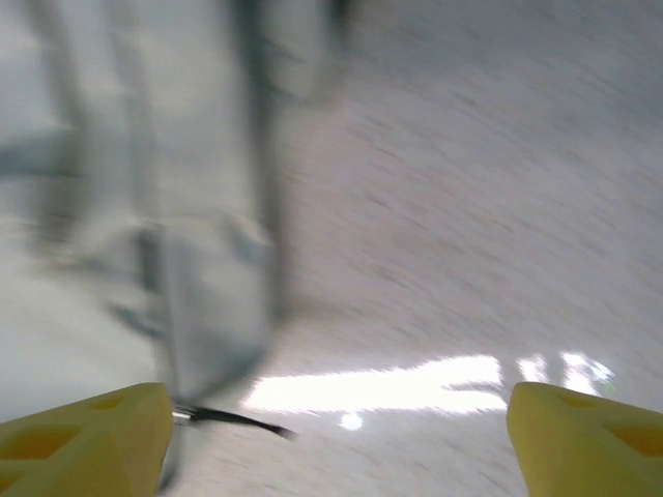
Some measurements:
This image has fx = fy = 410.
Operator: I'd like the distance from the camera to the bag at (124, 206). Answer in a sentence.
Robot: In this image, the depth of the bag at (124, 206) is roughly 19 cm.
Operator: How far away from the viewer does point (269, 269) sit? Answer in a sentence.
Robot: The depth of point (269, 269) is 21 cm.
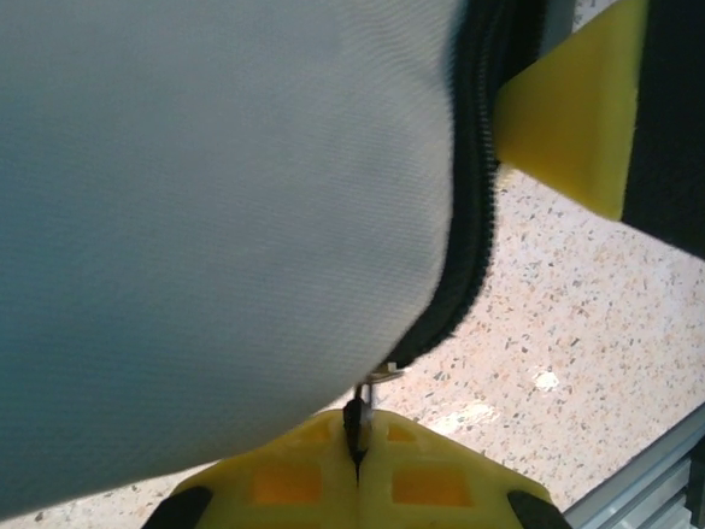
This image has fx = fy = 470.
Operator: I'd like the distance from the camera to point (457, 454). Answer in a sentence.
Robot: In this image, the depth of point (457, 454) is roughly 7 cm.
Operator: How far away from the viewer does point (428, 412) sit? Answer in a sentence.
Robot: The depth of point (428, 412) is 17 cm.
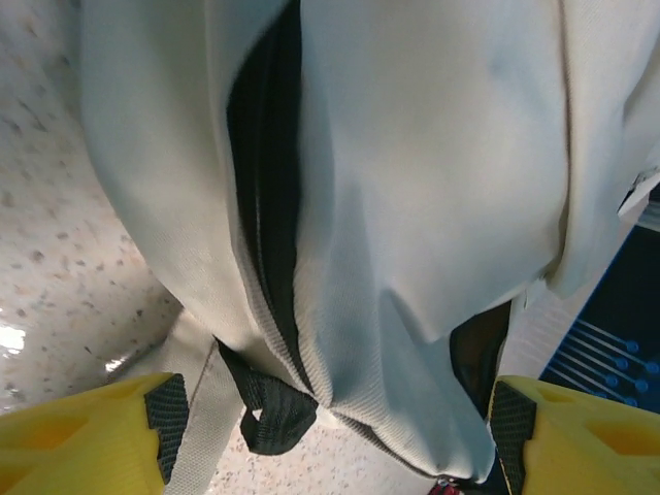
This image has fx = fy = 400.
Operator: I'd like the distance from the camera to point (592, 42). Answer in a sentence.
Robot: In this image, the depth of point (592, 42) is roughly 15 cm.
Operator: How far away from the viewer does the zip at (264, 207) sit? Answer in a sentence.
Robot: The depth of the zip at (264, 207) is 8 cm.
